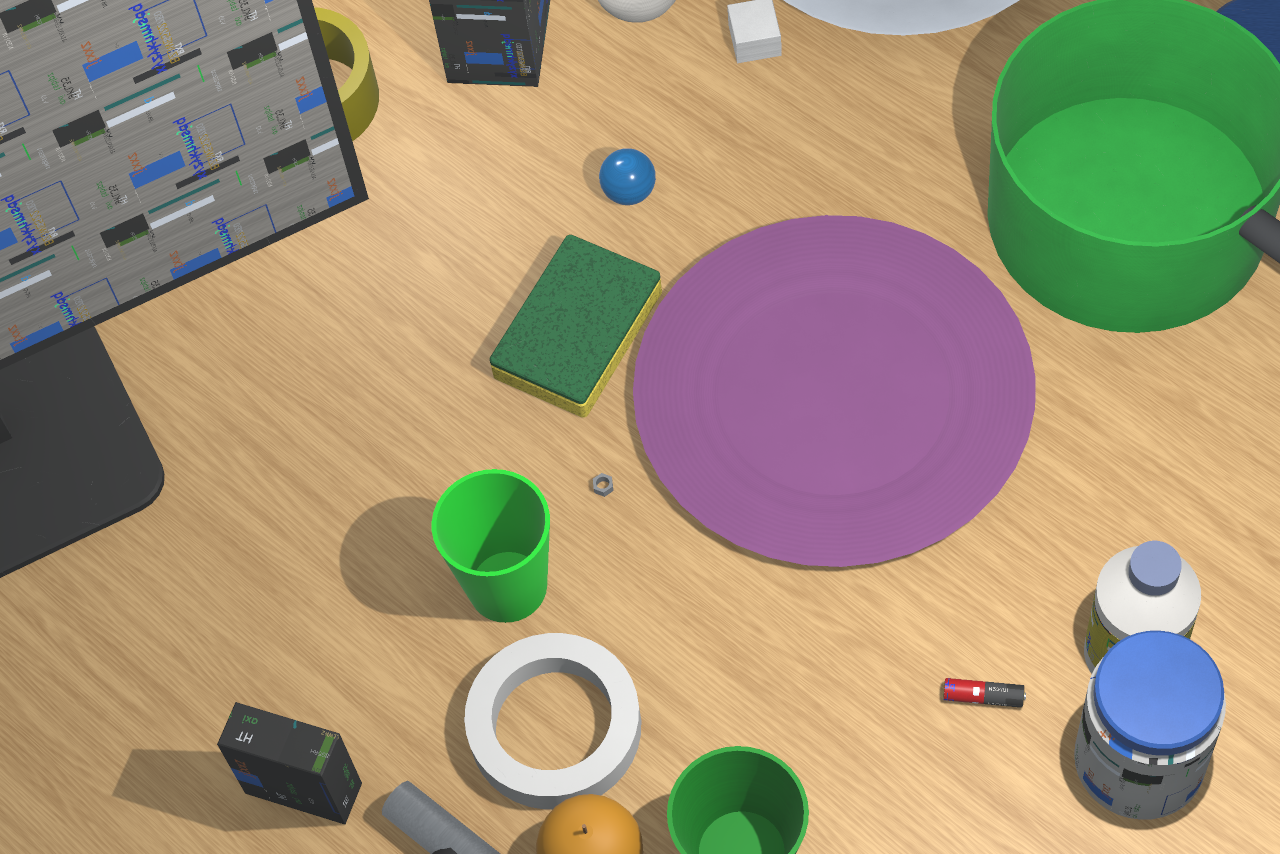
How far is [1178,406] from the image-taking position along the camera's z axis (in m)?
1.744

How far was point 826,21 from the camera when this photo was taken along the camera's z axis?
1.882m

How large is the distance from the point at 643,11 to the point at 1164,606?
60.7 centimetres

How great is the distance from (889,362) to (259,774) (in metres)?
0.505

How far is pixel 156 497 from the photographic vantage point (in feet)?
5.772

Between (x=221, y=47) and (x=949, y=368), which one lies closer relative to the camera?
(x=221, y=47)

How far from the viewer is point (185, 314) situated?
1830 millimetres

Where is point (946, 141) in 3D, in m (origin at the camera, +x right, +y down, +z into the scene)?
(0.218, -0.203, 1.856)

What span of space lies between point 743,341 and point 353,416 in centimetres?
27.1

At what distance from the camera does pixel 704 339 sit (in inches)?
70.15

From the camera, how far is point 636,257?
182.8 cm

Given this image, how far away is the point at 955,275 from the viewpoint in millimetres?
1789

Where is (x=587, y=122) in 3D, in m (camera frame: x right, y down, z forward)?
(-0.038, -0.220, 1.884)

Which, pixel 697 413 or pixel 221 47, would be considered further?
pixel 697 413

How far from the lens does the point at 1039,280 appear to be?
176.5 cm

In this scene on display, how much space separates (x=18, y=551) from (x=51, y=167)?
12.03 inches

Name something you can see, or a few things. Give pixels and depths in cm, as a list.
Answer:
- sponge [576, 325]: 177.5 cm
- block [754, 30]: 188.2 cm
